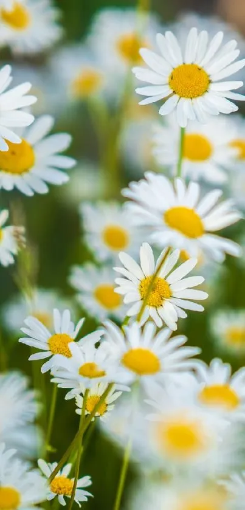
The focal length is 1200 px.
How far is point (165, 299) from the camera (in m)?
0.433
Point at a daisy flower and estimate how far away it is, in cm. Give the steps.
Location: (149, 352)
Edge pixels: (104, 338), (193, 367)
Size in the image = √((193 − 104)² + (367 − 338)²) = 94 px
Actual size ≈ 3.2 cm
Distance = focal length × actual size ÷ size in the image = 1200 × 3.2 ÷ 94 = 40.9 cm
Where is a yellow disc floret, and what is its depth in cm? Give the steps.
Location: (189, 81)
Edge pixels: (169, 78), (209, 82)
Size in the image = √((209 − 169)² + (82 − 78)²) = 40 px
Actual size ≈ 1.6 cm
Distance = focal length × actual size ÷ size in the image = 1200 × 1.6 ÷ 40 = 48.0 cm
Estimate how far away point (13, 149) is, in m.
0.510
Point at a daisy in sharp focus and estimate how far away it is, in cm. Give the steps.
Location: (162, 289)
Edge pixels: (114, 268), (203, 308)
Size in the image = √((203 − 114)² + (308 − 268)²) = 98 px
Actual size ≈ 3.5 cm
Distance = focal length × actual size ÷ size in the image = 1200 × 3.5 ÷ 98 = 42.9 cm
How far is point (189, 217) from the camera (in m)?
0.449
